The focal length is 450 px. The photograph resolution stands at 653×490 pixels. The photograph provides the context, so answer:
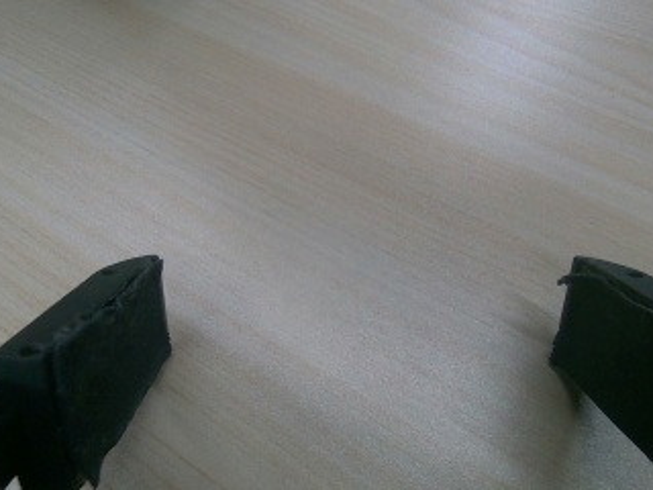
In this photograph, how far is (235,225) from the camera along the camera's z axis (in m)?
0.12

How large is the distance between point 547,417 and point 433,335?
0.03 meters

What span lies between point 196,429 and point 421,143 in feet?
0.31

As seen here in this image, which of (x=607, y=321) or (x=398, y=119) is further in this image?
(x=398, y=119)

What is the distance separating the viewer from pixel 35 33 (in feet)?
0.50

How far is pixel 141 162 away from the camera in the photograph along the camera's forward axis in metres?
0.13

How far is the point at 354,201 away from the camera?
0.396 ft

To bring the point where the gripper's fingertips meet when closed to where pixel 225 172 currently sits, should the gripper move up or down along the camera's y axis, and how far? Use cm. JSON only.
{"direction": "up", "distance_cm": 2.7}

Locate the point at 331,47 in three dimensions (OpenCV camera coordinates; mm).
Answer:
(2, -66, 149)

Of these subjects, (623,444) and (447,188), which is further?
(447,188)

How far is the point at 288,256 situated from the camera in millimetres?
113

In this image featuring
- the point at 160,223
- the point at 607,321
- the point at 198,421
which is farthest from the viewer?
the point at 160,223

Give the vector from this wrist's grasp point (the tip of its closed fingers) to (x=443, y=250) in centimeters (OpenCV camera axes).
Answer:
(2.3, -0.5, 0.2)

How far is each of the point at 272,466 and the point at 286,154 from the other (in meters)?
0.08

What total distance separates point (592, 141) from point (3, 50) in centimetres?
19.3

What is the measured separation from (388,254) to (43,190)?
0.10 m

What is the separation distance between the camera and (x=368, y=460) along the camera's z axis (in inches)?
3.60

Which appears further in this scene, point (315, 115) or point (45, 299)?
point (315, 115)

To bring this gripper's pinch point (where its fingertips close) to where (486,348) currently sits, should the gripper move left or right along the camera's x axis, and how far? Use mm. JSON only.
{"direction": "right", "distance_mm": 30}

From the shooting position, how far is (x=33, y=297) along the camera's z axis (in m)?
0.11

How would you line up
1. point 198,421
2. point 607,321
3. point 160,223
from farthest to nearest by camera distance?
point 160,223
point 198,421
point 607,321

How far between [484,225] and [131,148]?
10.2 cm

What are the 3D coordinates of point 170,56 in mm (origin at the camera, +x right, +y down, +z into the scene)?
(-52, -63, 147)

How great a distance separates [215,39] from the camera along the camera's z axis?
0.494ft

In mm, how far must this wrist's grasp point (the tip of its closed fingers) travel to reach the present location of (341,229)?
12

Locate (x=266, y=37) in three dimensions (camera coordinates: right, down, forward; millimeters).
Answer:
(-21, -71, 151)

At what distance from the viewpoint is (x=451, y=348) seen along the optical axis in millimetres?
102
